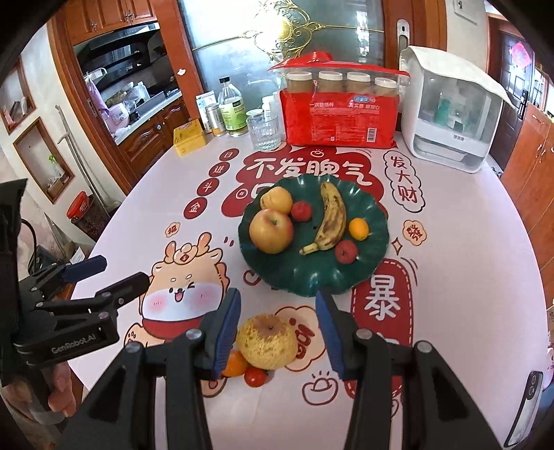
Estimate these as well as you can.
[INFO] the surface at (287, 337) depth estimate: 210 mm
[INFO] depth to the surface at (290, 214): 363 mm
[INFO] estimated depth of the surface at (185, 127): 628 mm
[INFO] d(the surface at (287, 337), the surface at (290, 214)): 213 mm
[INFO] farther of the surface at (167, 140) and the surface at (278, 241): the surface at (167, 140)
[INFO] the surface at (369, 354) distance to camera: 64 mm
